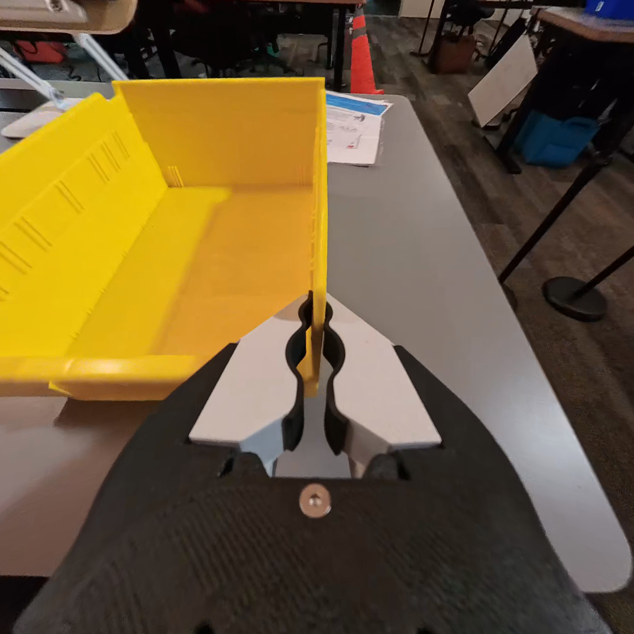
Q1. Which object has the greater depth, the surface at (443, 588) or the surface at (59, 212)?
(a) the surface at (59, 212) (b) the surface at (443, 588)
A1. (a) the surface at (59, 212)

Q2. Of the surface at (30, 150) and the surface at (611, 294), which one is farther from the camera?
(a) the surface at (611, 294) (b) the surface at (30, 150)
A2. (a) the surface at (611, 294)

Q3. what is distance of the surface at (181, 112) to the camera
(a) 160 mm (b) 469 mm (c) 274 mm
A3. (c) 274 mm

